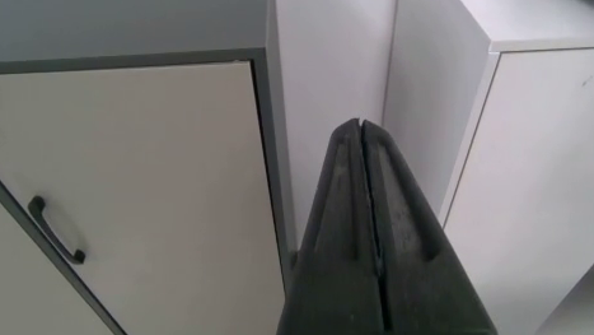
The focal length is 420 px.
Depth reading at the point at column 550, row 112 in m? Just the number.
0.324
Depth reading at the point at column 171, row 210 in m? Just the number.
0.396
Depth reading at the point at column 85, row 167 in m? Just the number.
0.351
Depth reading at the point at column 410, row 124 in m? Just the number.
0.493
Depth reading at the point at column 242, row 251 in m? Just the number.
0.451
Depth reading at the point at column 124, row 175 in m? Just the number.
0.360
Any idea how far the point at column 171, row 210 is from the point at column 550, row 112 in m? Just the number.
0.343
